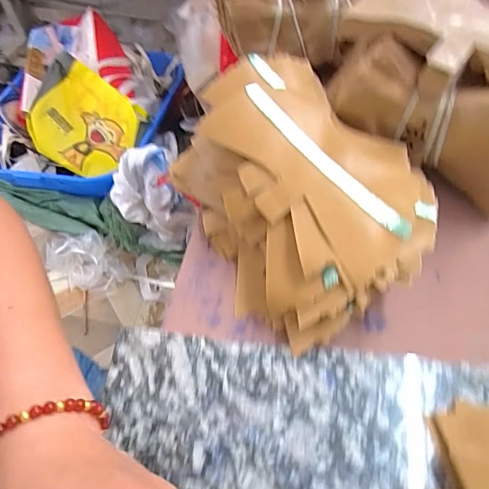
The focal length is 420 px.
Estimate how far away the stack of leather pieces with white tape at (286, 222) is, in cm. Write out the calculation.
Edges: (205, 88), (368, 306)
Actual span ≈ 20.5 cm
Apparent span = √((368 − 205)² + (306 − 88)²) = 272 px
Depth = focal length × actual span / apparent span = 420 × 20.5 / 272 = 31.7 cm
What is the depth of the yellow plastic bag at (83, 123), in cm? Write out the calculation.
Edges: (43, 80), (133, 146)
Actual span ≈ 31.3 cm
Apparent span = √((133 − 43)² + (146 − 80)²) = 112 px
Depth = focal length × actual span / apparent span = 420 × 31.3 / 112 = 117.4 cm
